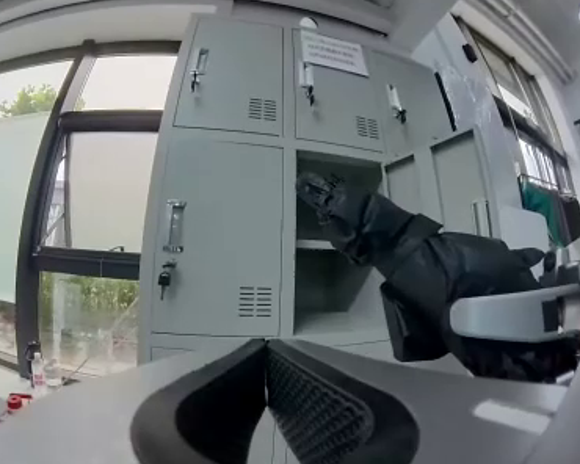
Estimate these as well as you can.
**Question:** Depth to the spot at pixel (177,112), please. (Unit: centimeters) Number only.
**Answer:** 48.5

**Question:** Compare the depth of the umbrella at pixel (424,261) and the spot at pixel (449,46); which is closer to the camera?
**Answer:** umbrella at pixel (424,261)

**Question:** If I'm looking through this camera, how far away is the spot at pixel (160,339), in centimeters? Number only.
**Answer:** 40.6

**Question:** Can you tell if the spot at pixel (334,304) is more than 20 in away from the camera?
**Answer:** yes

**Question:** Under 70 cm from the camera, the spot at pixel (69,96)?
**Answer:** no

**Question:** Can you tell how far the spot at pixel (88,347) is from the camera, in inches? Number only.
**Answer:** 38.3

